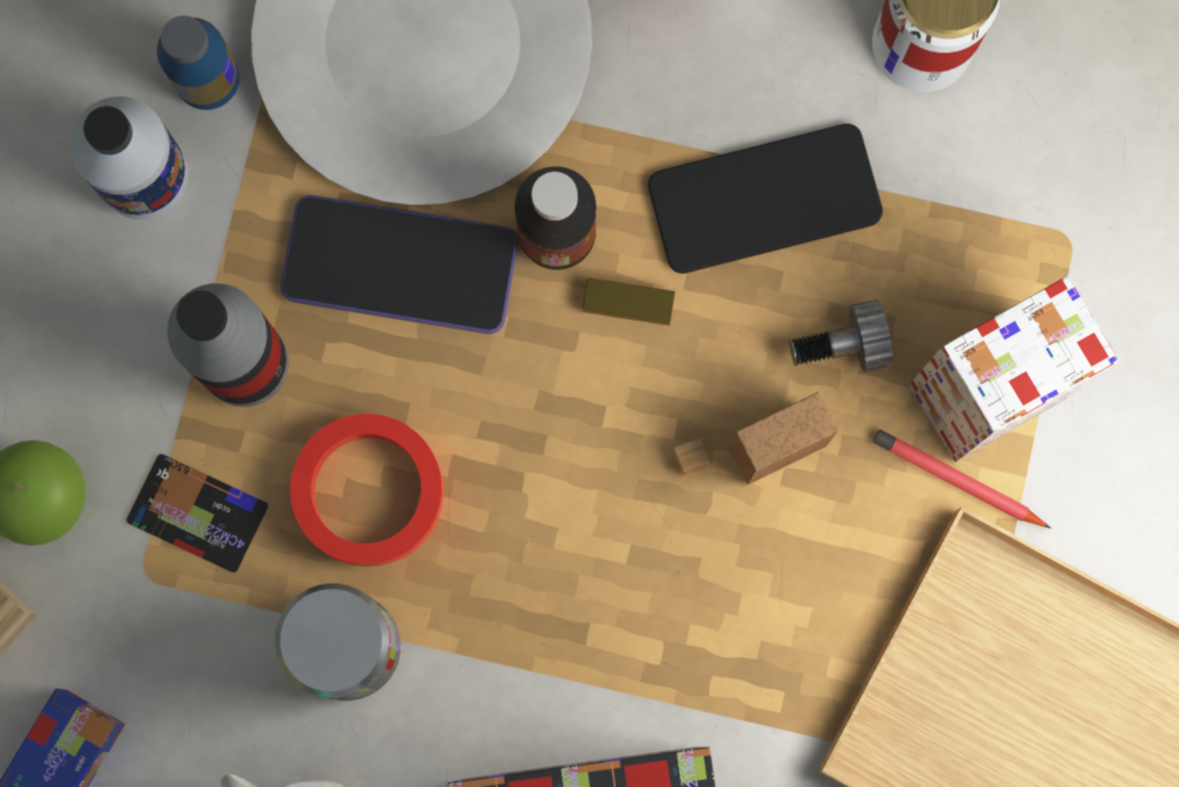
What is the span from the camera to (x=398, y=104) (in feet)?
5.704

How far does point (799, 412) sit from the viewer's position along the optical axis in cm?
162.3

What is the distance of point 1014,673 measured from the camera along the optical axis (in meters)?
1.682

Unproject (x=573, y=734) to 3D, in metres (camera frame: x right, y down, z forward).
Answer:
(-0.011, 0.234, 1.679)

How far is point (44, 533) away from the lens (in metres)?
1.650

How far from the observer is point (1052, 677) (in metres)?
1.681

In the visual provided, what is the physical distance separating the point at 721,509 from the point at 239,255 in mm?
384

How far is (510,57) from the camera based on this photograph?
5.720 feet

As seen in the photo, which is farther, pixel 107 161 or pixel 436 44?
pixel 436 44

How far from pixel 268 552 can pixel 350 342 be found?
0.518 feet

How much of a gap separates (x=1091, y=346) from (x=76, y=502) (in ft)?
2.243

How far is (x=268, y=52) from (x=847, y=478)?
509 mm

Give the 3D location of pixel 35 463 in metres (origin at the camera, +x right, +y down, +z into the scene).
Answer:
(-0.373, 0.047, 1.644)

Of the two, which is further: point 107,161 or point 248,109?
point 248,109

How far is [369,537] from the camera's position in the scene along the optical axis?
1698 millimetres

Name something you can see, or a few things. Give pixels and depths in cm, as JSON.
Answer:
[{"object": "box", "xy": [1012, 369], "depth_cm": 154.7}]

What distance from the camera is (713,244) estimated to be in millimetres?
1720
